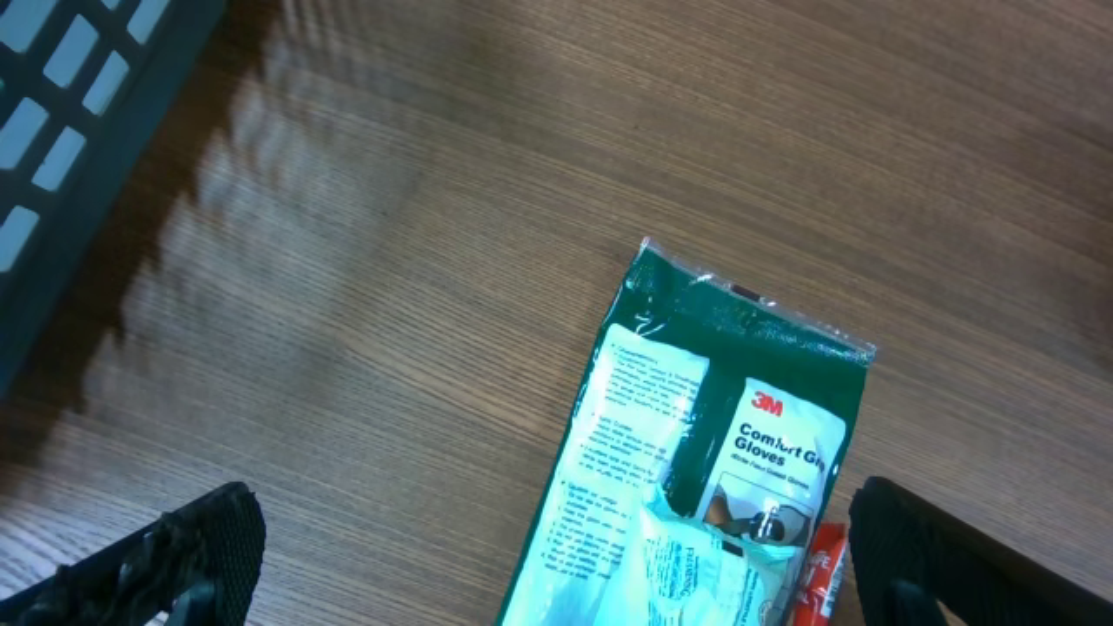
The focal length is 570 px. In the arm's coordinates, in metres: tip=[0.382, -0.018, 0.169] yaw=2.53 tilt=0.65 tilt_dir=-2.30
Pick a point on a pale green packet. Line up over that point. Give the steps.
Pale green packet: at (698, 576)
Spot straight below the gripper: (520, 455)
Offset right in the image ≈ 0.070 m
Offset up in the image ≈ -0.045 m
Image right, in the arm's axes = (cos(yaw), sin(yaw)) = (cos(2.53), sin(2.53)) = (-0.819, 0.574)
Image up, in the arm's axes = (-sin(yaw), cos(yaw)) = (-0.574, -0.819)
Move = offset right × image right + offset up × image up = 0.070 × (-0.819, 0.574) + (-0.045) × (-0.574, -0.819) = (-0.032, 0.077) m
Goal = tip + move = (0.382, -0.018) + (-0.032, 0.077) = (0.350, 0.059) m
Length of the move = √((-0.032)² + 0.077²) = 0.083 m
Lined up before moving (within 0.02 m)? 0.083 ≥ 0.02, so no
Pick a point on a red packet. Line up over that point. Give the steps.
Red packet: at (821, 579)
Spot straight below the gripper: (520, 455)
Offset right in the image ≈ 0.135 m
Offset up in the image ≈ -0.053 m
Image right, in the arm's axes = (cos(yaw), sin(yaw)) = (cos(2.53), sin(2.53)) = (-0.819, 0.574)
Image up, in the arm's axes = (-sin(yaw), cos(yaw)) = (-0.574, -0.819)
Move = offset right × image right + offset up × image up = 0.135 × (-0.819, 0.574) + (-0.053) × (-0.574, -0.819) = (-0.080, 0.121) m
Goal = tip + move = (0.382, -0.018) + (-0.080, 0.121) = (0.302, 0.103) m
Length of the move = √((-0.080)² + 0.121²) = 0.145 m
Lined up before moving (within 0.02 m)? 0.145 ≥ 0.02, so no
